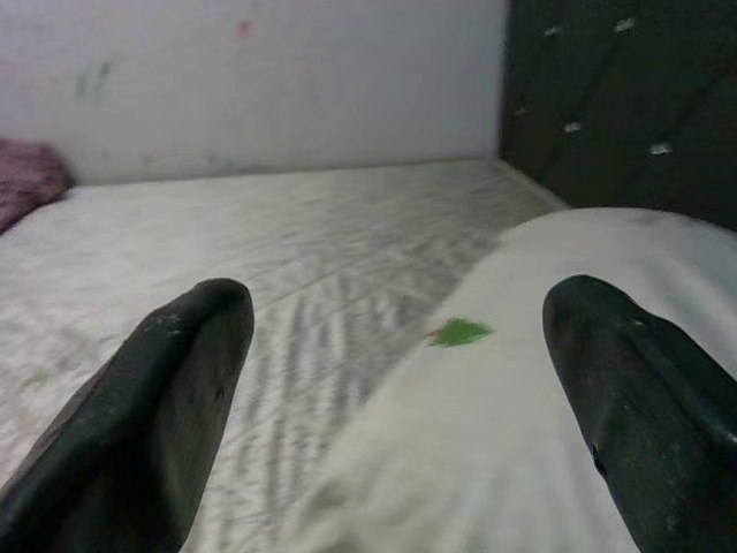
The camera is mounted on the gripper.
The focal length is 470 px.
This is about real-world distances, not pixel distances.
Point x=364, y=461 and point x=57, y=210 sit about 43.9 inches from each other.
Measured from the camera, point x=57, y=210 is 43.0 inches away.
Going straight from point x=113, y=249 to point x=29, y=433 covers 18.7 inches.
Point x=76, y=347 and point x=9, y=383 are 3.1 inches apart.
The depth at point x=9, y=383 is 21.4 inches.
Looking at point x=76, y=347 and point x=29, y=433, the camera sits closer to point x=29, y=433.
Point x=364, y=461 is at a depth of 11.7 inches.
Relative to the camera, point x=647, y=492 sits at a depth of 2.7 inches.
